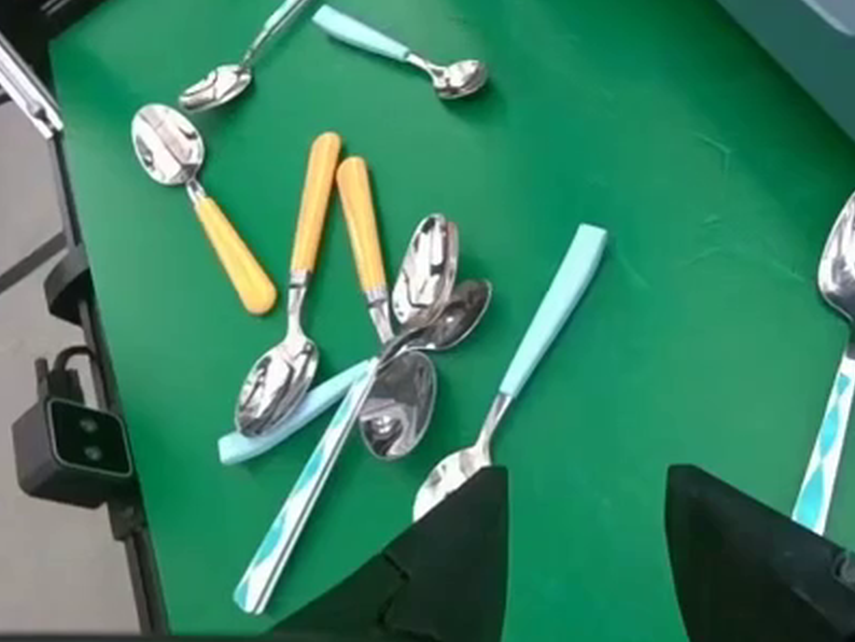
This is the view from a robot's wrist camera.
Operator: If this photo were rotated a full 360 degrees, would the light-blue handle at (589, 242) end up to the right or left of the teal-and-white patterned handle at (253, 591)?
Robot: Right
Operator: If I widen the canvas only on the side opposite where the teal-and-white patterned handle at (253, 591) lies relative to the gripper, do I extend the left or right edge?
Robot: Right
